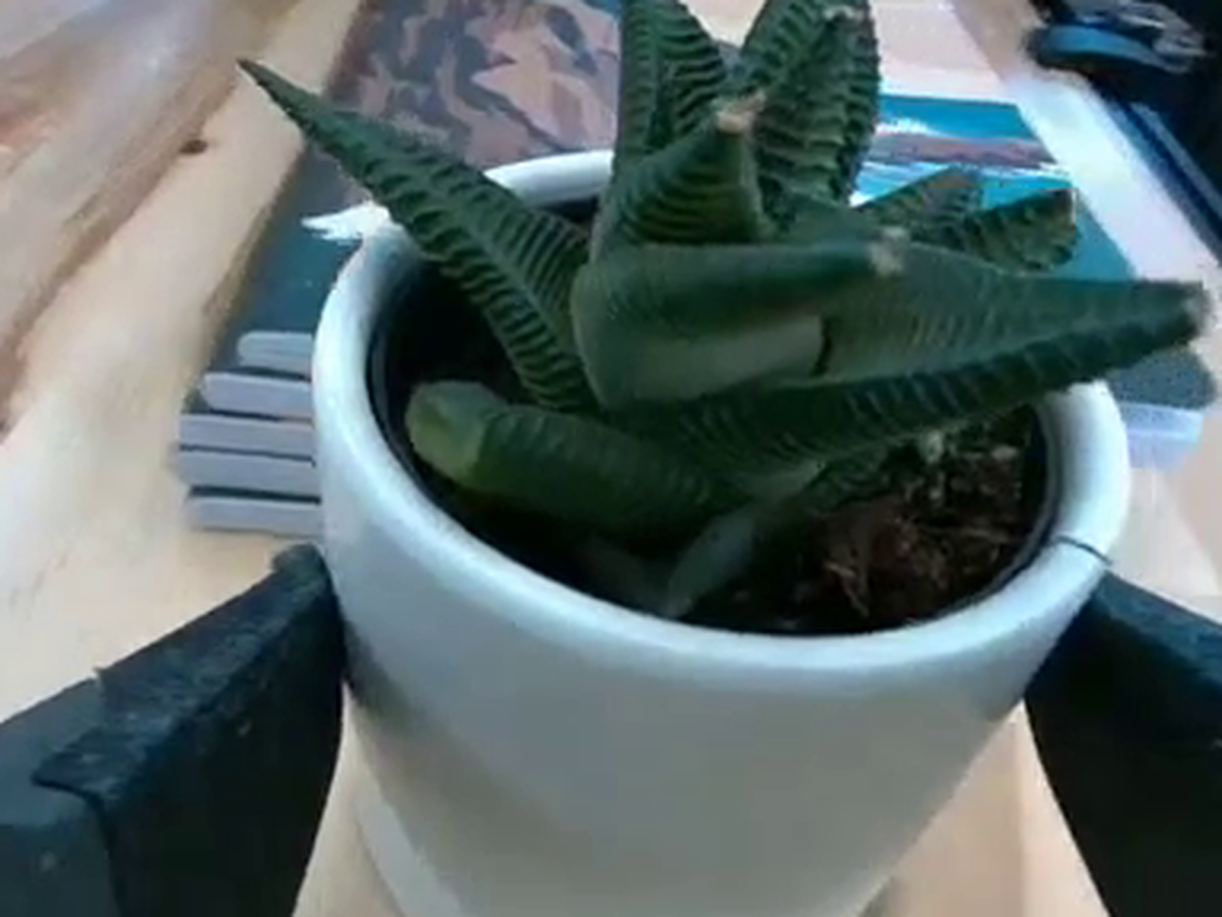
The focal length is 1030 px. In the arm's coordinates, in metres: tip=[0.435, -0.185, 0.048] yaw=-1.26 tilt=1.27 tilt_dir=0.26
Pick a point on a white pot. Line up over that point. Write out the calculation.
White pot: at (660, 717)
Going straight down, the gripper lands at: (599, 844)
Gap right in the image ≈ -0.008 m (measured parallel to the ground, though from here the point appears right of the landing spot)
Gap up in the image ≈ -0.030 m (measured parallel to the ground, though from here the point appears above the landing spot)
Image right, in the arm's axes = (cos(yaw), sin(yaw)) = (cos(-1.26), sin(-1.26)) = (0.306, -0.952)
Image up, in the arm's axes = (-sin(yaw), cos(yaw)) = (0.952, 0.306)
Move = gap right · image right + gap up · image up = -0.008 · (0.306, -0.952) + (-0.030) · (0.952, 0.306) = (-0.031, -0.002) m
New position = tip + move = (0.435, -0.185) + (-0.031, -0.002) = (0.404, -0.187) m
Length of the move = √((-0.031)² + (-0.002)²) = 0.031 m
Lined up before the move (within 0.02 m)? 0.031 ≥ 0.02, so no
